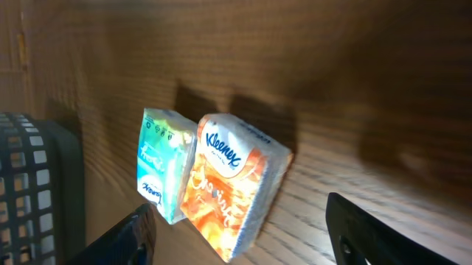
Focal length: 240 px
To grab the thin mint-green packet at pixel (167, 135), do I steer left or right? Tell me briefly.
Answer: The thin mint-green packet at pixel (167, 135)? left.
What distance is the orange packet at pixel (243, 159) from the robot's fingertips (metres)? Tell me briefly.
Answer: Something like 0.036 meters.
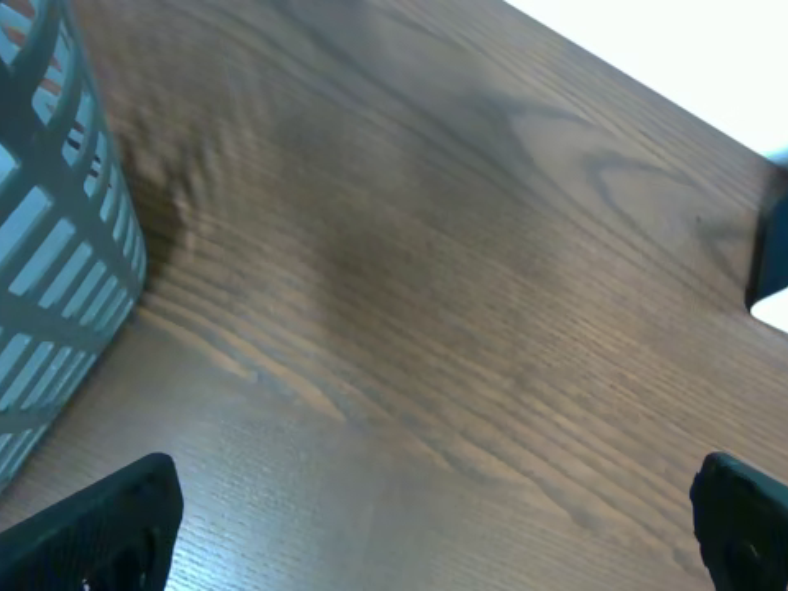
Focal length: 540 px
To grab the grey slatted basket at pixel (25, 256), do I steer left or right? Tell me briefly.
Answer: The grey slatted basket? left.
